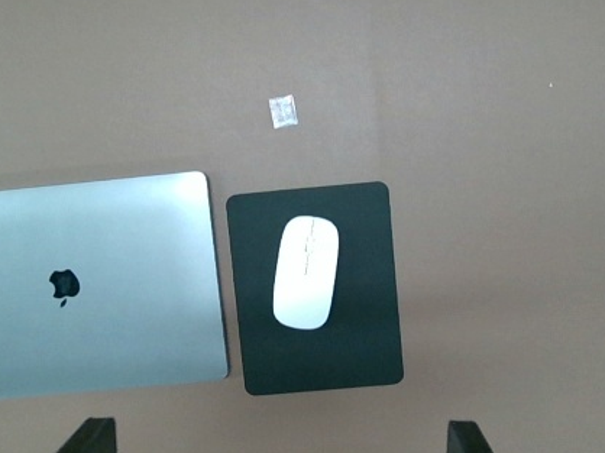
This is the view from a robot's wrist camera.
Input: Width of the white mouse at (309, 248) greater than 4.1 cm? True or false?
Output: True
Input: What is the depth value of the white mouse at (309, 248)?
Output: Roughly 55.5 cm from the viewpoint.
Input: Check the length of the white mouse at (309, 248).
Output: Around 11.2 cm, longest side.
